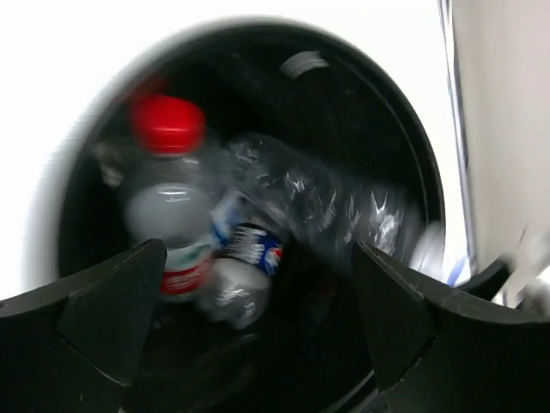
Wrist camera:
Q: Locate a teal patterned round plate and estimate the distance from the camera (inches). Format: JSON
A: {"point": null, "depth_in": null}
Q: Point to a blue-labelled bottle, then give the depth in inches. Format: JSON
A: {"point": [251, 247], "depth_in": 12.7}
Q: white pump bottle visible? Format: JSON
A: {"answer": false}
